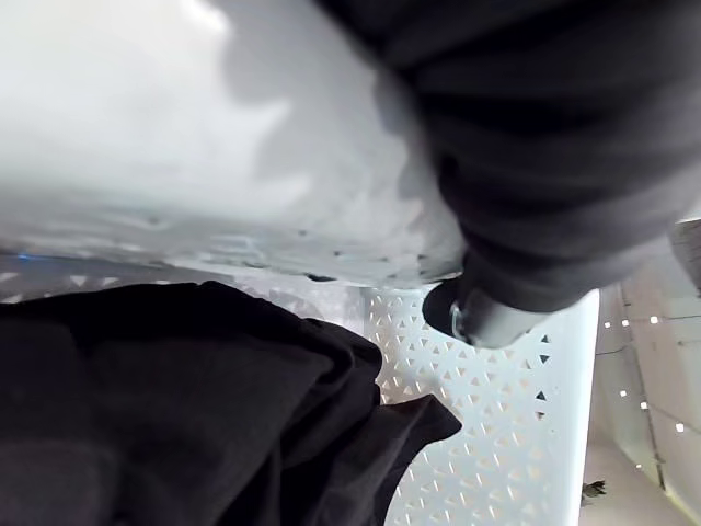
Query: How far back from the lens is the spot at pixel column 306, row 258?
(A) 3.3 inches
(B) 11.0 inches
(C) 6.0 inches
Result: A
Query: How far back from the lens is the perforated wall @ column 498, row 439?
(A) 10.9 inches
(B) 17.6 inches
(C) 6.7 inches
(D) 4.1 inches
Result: C
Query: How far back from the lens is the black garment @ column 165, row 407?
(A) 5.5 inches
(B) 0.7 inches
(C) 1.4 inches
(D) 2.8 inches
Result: D
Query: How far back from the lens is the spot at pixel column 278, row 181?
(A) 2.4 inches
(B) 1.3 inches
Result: A
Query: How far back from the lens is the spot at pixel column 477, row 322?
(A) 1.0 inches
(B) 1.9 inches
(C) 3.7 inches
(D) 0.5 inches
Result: C
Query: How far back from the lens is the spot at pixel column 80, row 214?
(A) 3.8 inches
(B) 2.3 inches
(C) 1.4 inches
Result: B
